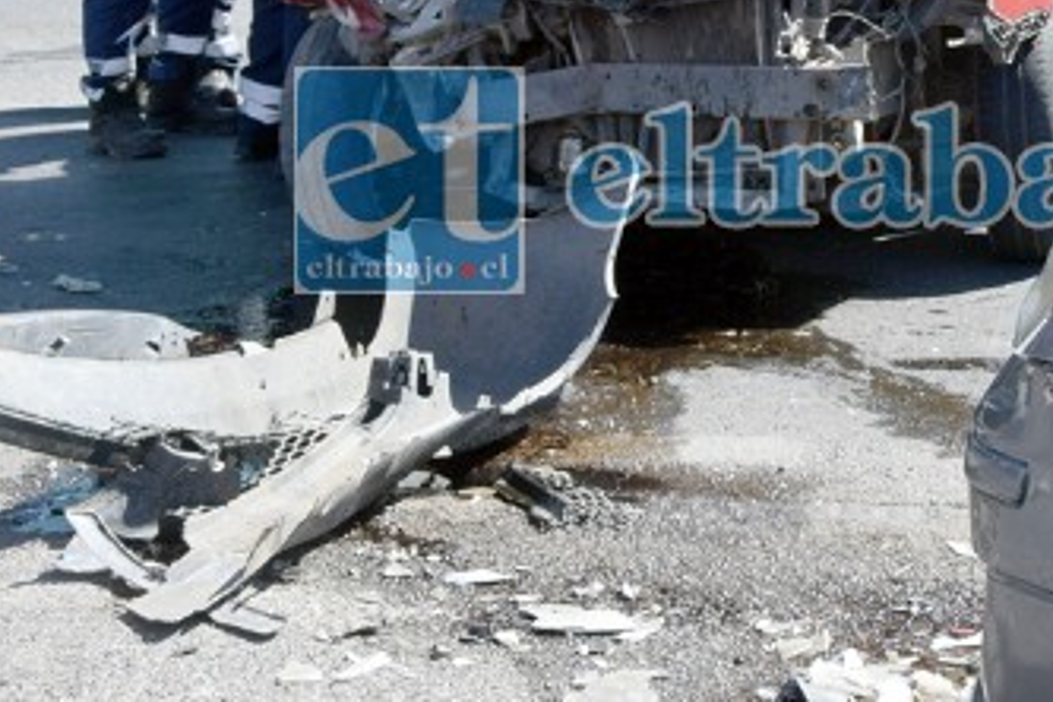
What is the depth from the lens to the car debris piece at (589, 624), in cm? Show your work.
Edge pixels: (525, 616), (659, 625)
Actual span parallel to the image plane ≈ 24.9 cm
Span in pixels = √((659 - 525)² + (625 - 616)²) = 134 px
Focal length ≈ 2650 px
Distance from the camera = focal length · actual span / span in pixels = 2650 · 24.9 / 134 = 492.4 cm
